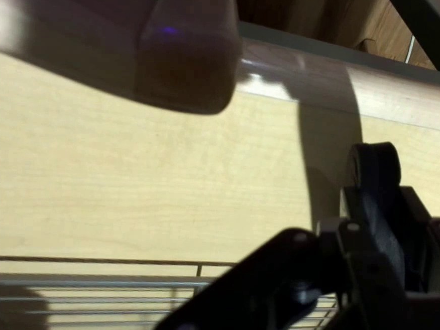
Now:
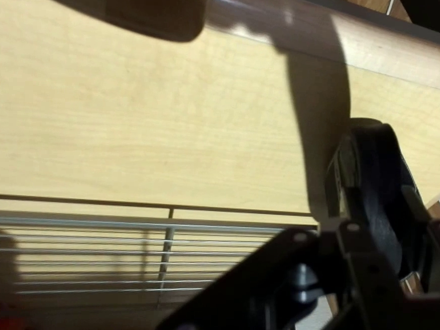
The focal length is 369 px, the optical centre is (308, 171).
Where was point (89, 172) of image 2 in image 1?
[119, 232]
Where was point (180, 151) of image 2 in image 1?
[208, 209]
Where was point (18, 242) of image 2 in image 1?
[50, 304]
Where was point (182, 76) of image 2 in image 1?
[209, 136]
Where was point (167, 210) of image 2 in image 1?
[195, 268]
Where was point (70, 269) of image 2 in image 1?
[98, 329]
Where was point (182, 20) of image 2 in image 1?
[211, 96]
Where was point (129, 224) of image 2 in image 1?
[158, 283]
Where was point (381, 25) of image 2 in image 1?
[408, 77]
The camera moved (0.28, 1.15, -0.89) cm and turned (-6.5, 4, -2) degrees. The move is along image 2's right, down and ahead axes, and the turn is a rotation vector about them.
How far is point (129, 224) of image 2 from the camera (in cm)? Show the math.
Match in image 1: (158, 283)
Lens distortion: small
With the camera's turn undone = (158, 283) rotated by (6.5, -4, 2) degrees = (128, 236)
Disparity in y = 236 − 224 = 12 px
Pixels from centre = 236 − 171 = 65 px
Depth = (focal length × move down − pixels from centre × move ahead) / disparity = (369 × 1.15 − 65 × (-0.89)) / 12 = (424.35 − (-57.85)) / 12 = 482.2 / 12 = 40.2 cm
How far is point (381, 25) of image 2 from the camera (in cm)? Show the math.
Match in image 1: (408, 77)
Lens distortion: small
With the camera's turn undone = (408, 77) rotated by (6.5, -4, 2) degrees = (388, 36)
Disparity in y = 36 − 25 = 11 px
Pixels from centre = 36 − 171 = -135 px
Depth = (focal length × move down − pixels from centre × move ahead) / disparity = (369 × 1.15 − (-135) × (-0.89)) / 11 = (424.35 − 120.15) / 11 = 304.2 / 11 = 27.7 cm
